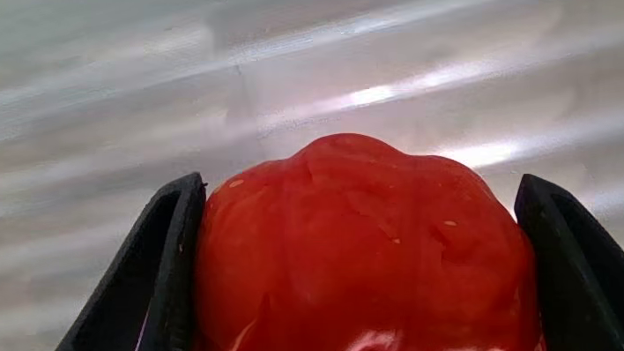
<question>Depth estimate for pixel (364, 99), please. [centimeters] Round it. Just the number.</question>
<answer>18</answer>
<question>depth of pixel (59, 130)
[centimeters] Round it. Just the number.</question>
<answer>18</answer>
<question>Under 6.7 centimeters from the camera, pixel (297, 1)? True or false?</question>
<answer>False.</answer>
<question>depth of pixel (23, 78)
[centimeters] Round it. Just the number.</question>
<answer>17</answer>
